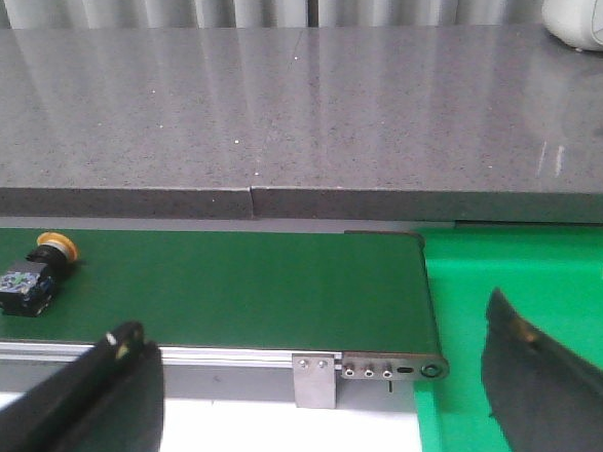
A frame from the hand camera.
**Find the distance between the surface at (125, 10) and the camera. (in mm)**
1057 millimetres.

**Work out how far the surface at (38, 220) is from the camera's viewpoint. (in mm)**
585 millimetres.

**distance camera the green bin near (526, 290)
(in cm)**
53.4 centimetres.

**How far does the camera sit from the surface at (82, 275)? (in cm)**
47.6 centimetres.

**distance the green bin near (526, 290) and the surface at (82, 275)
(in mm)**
444 millimetres.

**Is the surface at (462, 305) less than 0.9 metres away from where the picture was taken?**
Yes.

